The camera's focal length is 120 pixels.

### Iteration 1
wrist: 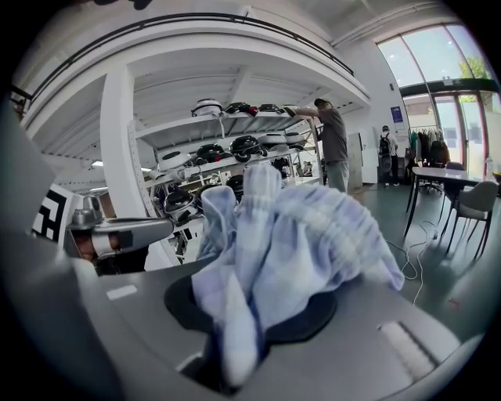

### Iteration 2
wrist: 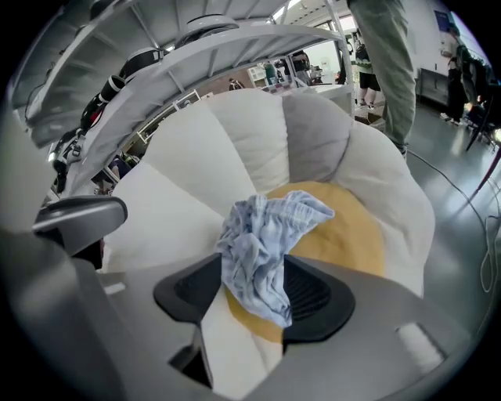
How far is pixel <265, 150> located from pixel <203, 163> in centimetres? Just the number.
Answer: 17
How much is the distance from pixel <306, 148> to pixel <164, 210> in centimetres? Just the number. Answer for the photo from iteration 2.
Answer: 41
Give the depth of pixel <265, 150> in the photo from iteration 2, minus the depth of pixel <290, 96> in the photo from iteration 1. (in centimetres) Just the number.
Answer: -185
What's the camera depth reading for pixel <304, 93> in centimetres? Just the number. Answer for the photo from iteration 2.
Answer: 30
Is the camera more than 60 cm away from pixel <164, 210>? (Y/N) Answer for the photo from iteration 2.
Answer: N
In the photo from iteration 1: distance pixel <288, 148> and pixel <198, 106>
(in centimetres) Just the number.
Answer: 94
